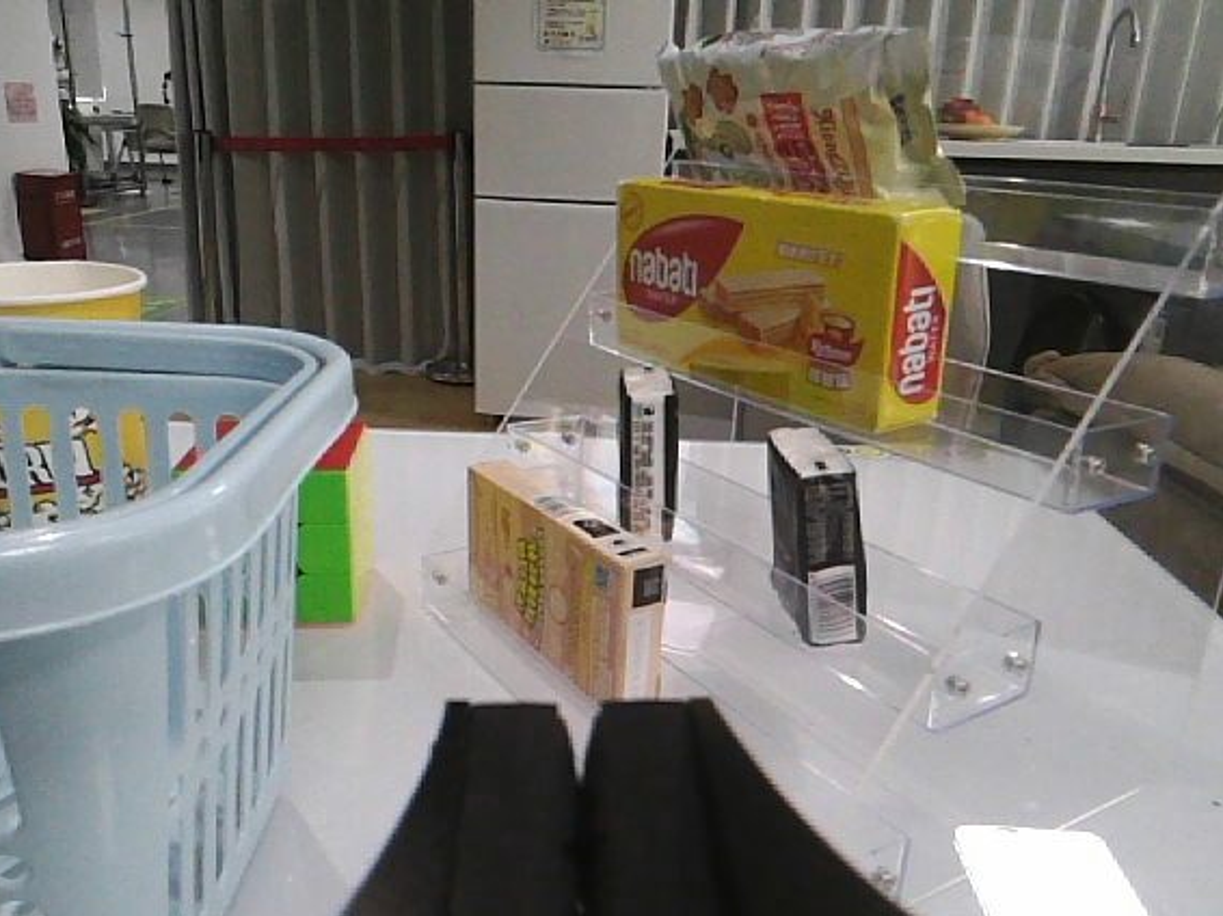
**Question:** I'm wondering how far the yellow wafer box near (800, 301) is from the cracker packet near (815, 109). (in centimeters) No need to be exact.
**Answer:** 9 cm

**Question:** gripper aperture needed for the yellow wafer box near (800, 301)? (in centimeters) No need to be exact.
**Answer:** 9 cm

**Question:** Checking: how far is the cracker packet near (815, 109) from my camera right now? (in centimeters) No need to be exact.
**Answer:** 48 cm

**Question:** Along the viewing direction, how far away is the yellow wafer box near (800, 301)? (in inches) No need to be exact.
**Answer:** 18 in

